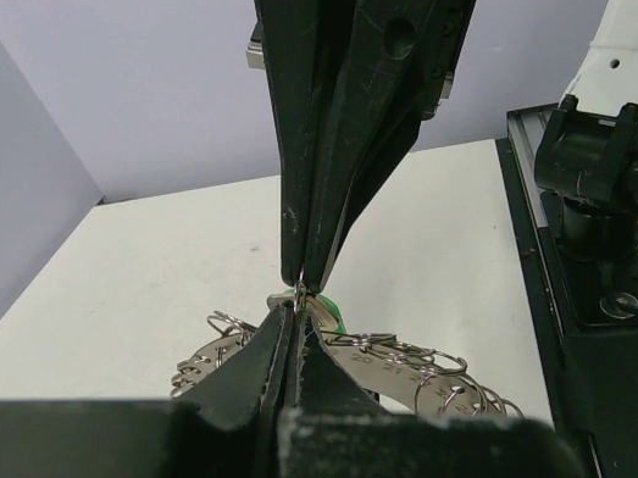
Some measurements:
Tell me the distance from the viewpoint to point (114, 251). Roughly is fine. Reply in plain English.
Point (114, 251) has a depth from the camera of 0.73 m.
I'm wondering how far point (630, 34) is from point (114, 251). Roughly is fine. Reply in plain English.
Between point (114, 251) and point (630, 34), the distance is 0.68 m.
what is distance of point (98, 73) to the camera
Roughly is fine. Reply in plain English.
From the viewpoint of this photo, point (98, 73) is 0.77 m away.
point (218, 216) further than 0.44 m from cam
Return a boolean.
true
Does the camera see point (599, 418) at a greater distance than point (344, 74)? Return a boolean.
true
Which one is more distant from the lens: point (630, 34) or point (4, 23)? Reply in plain English.
As for point (630, 34) and point (4, 23), the farther away is point (4, 23).
